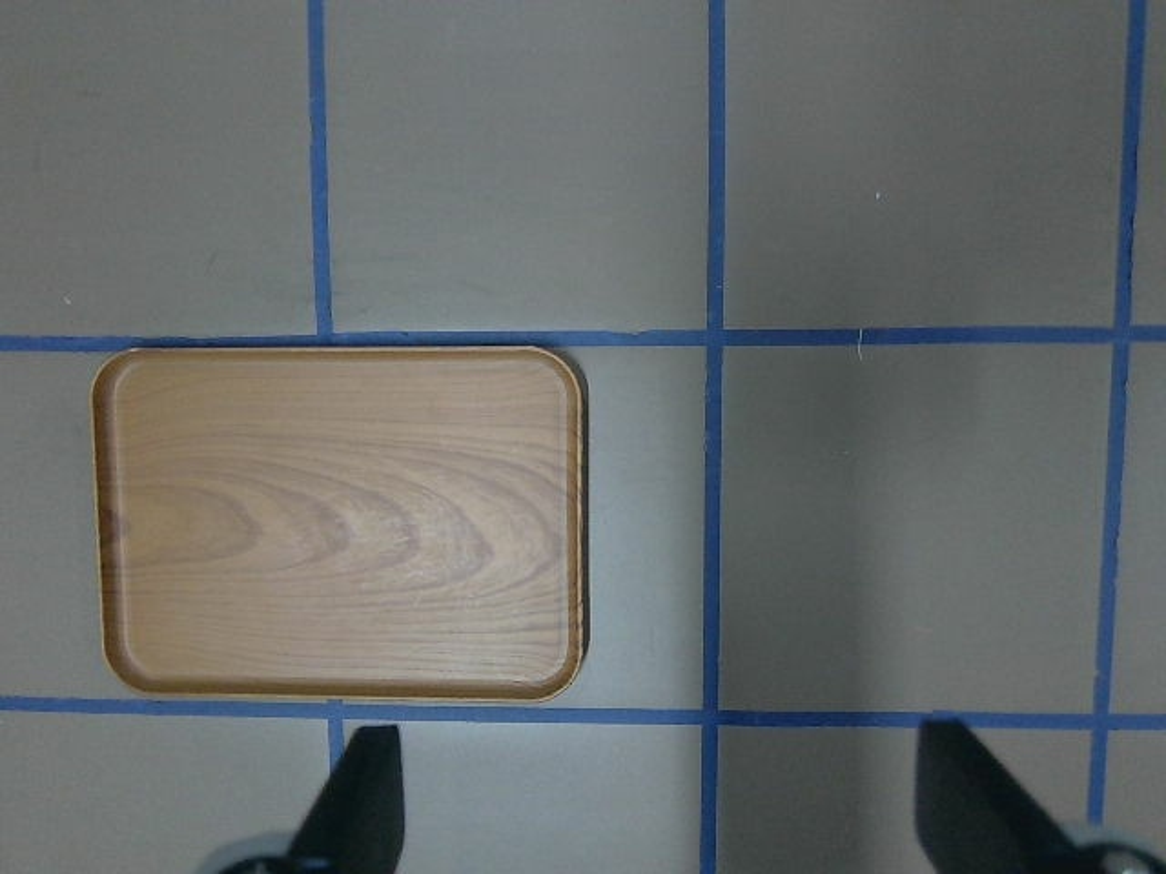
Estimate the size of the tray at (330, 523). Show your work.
Actual span ≈ 31.2 cm
Edge pixels: (99, 524), (582, 524)
Apparent span = 582 - 99 = 483 px
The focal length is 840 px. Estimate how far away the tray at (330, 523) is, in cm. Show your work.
Depth = focal length · actual span / apparent span = 840 · 31.2 / 483 = 54.3 cm
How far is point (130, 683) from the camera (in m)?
0.550
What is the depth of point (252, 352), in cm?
52.9
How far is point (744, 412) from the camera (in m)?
0.517
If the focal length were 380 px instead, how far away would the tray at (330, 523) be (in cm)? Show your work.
Depth = focal length · actual span / apparent span = 380 · 31.2 / 483 = 24.5 cm
